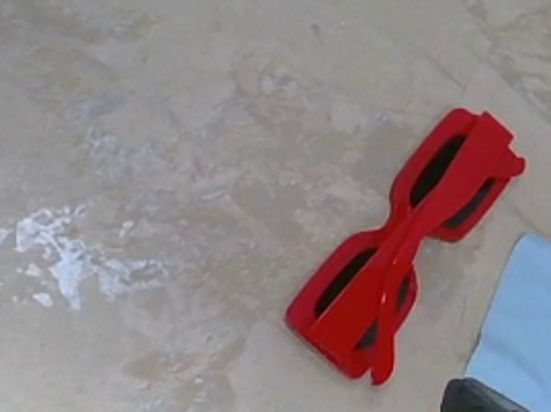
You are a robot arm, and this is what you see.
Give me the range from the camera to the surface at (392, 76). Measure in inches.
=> The camera's distance to the surface at (392, 76) comes out to 16.0 inches.
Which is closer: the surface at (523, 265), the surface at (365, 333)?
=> The surface at (523, 265) and the surface at (365, 333) differ in depth, and the closer of them is the surface at (365, 333).
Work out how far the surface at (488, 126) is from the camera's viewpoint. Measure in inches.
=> The surface at (488, 126) appears at a camera distance of 15.2 inches.
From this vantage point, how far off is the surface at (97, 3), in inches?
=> Seen from the camera, the surface at (97, 3) lies at a depth of 14.8 inches.
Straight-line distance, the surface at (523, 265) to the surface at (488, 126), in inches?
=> Straight-line distance, the surface at (523, 265) to the surface at (488, 126): 2.8 inches.
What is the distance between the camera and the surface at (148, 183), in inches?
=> The scene depth at the surface at (148, 183) is 14.0 inches.
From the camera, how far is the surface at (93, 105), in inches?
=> The estimated depth of the surface at (93, 105) from the camera is 14.2 inches.
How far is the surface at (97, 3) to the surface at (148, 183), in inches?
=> A string stretched from the surface at (97, 3) to the surface at (148, 183) would measure 3.6 inches.
